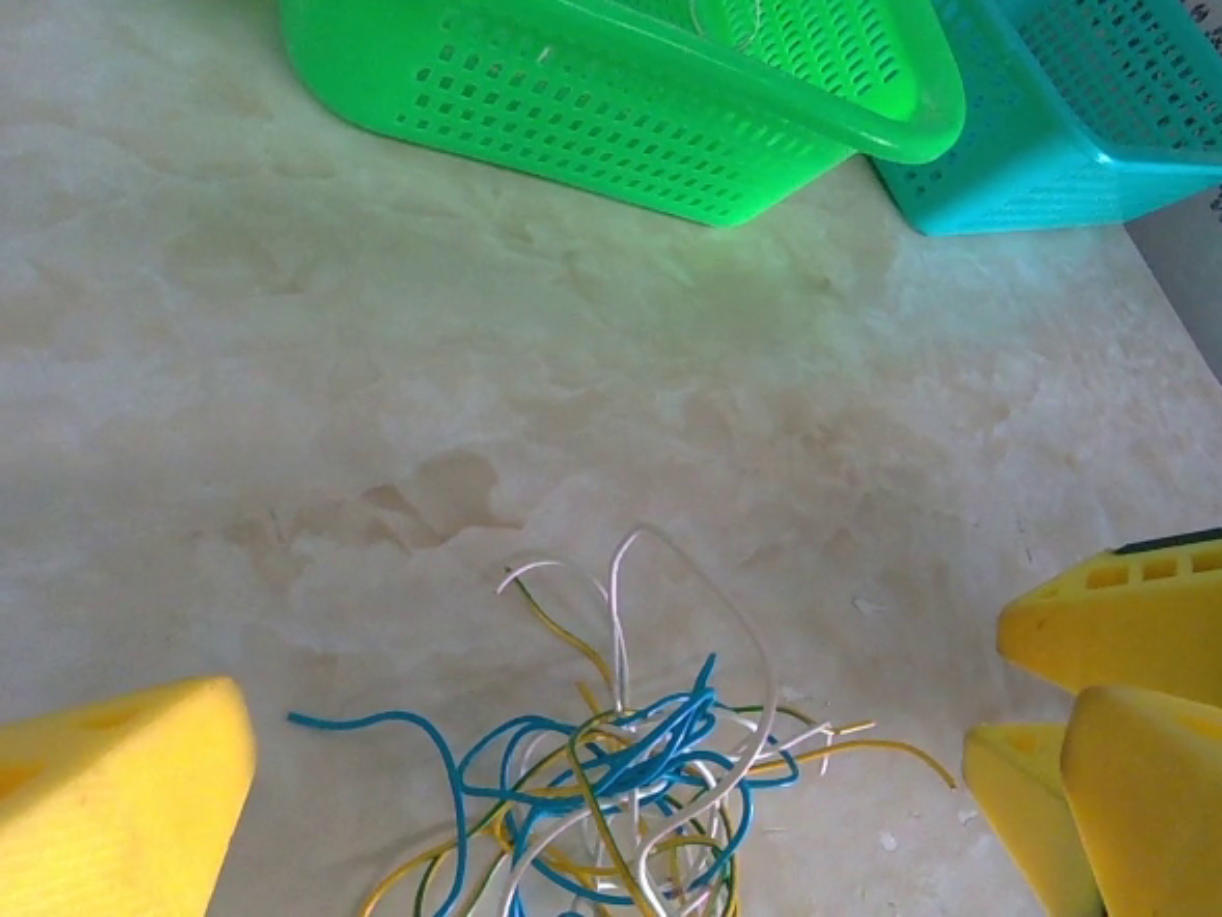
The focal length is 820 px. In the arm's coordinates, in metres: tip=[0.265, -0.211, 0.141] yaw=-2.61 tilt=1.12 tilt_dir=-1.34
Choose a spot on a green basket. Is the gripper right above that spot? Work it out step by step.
Green basket: pixel (623, 88)
Going straight down, the gripper lands at: (357, 835)
Offset right in the picture ≈ 0.020 m
Offset up in the picture ≈ 0.202 m
Picture right, in the arm's axes = (cos(yaw), sin(yaw)) = (cos(-2.61), sin(-2.61)) = (-0.862, -0.507)
Picture up, in the arm's axes = (-sin(yaw), cos(yaw)) = (0.507, -0.862)
Move = offset right · picture right + offset up · picture up = 0.020 · (-0.862, -0.507) + 0.202 · (0.507, -0.862) = (0.085, -0.184) m
Goal = tip + move = (0.265, -0.211) + (0.085, -0.184) = (0.350, -0.395) m
Length of the move = √(0.085² + (-0.184)²) = 0.203 m
Lined up (within 0.02 m)? 0.203 ≥ 0.02, so no
